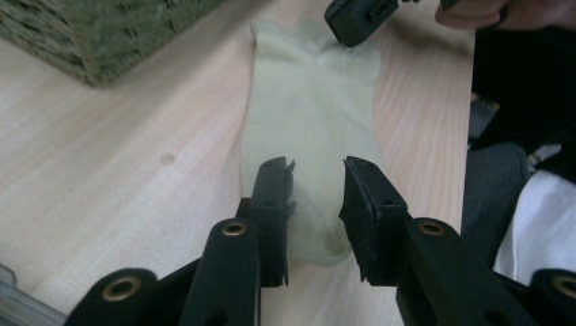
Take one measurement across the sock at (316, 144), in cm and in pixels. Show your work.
Real span ≈ 8.0 cm
Opposite edges: (242, 137), (378, 150)
Span in the image = √((378 − 242)² + (150 − 137)²) = 137 px
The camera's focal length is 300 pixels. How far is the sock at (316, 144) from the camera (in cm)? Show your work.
Distance = focal length × real span ÷ span in the image = 300 × 8.0 ÷ 137 = 17.5 cm
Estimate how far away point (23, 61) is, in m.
0.144
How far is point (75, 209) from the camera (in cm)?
11.4
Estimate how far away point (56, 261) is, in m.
0.104
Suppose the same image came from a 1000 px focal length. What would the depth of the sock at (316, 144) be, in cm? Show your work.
Distance = focal length × real span ÷ span in the image = 1000 × 8.0 ÷ 137 = 58.4 cm
